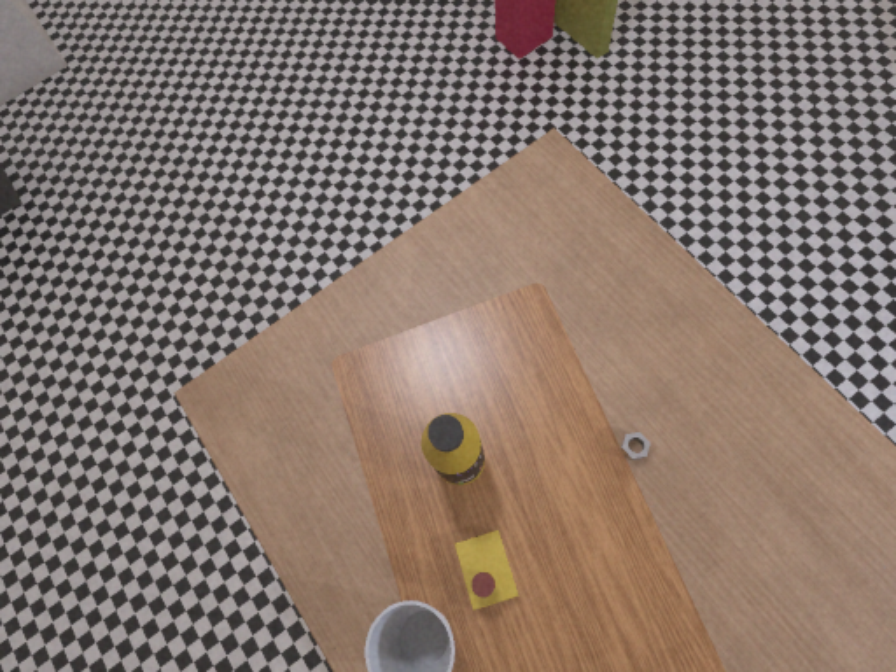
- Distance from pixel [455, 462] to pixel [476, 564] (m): 0.134
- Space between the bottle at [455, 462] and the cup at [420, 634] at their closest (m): 0.111
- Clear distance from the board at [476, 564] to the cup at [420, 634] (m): 0.026
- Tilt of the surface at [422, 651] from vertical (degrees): 90
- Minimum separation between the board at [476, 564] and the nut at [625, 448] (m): 0.154
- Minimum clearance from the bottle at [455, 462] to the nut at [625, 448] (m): 0.143
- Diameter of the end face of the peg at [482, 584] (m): 0.022
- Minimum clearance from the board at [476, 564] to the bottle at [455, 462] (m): 0.054
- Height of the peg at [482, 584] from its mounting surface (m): 0.027
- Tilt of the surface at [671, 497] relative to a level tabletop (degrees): 0
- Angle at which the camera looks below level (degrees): 68
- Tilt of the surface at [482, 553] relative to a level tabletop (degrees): 0
